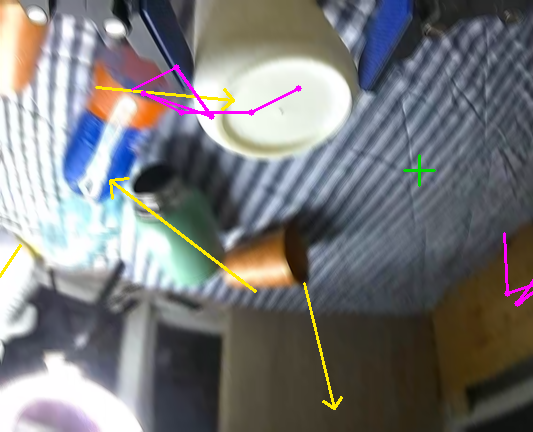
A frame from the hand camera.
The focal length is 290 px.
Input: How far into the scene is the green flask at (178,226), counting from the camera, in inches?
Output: 10.0 inches
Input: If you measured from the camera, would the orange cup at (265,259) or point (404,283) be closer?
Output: the orange cup at (265,259)
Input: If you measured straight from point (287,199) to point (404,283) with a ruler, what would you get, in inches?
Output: 14.0 inches
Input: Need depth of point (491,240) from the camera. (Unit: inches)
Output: 17.8 inches
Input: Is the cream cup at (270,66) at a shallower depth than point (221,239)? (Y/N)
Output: Y
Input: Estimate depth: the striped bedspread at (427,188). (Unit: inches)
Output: 12.7 inches
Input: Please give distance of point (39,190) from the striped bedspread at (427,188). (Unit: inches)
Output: 19.3 inches
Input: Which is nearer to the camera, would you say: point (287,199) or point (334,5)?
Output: point (334,5)
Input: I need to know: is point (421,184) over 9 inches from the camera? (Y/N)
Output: Y
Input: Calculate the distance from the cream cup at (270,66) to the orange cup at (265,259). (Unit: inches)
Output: 9.6 inches
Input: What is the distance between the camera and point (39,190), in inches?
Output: 11.3 inches
